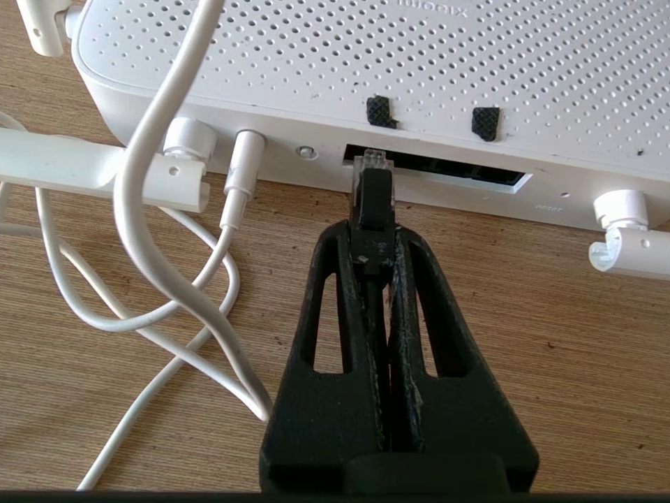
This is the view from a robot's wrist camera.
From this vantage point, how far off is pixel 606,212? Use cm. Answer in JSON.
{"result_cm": 13.3}
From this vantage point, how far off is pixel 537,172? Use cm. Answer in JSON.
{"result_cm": 12.7}
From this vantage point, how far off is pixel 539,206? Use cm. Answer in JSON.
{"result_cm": 14.5}
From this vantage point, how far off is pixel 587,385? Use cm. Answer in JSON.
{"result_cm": 13.6}
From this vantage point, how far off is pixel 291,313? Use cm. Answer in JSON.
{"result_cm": 13.6}
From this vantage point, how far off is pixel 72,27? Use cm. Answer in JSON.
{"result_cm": 12.6}
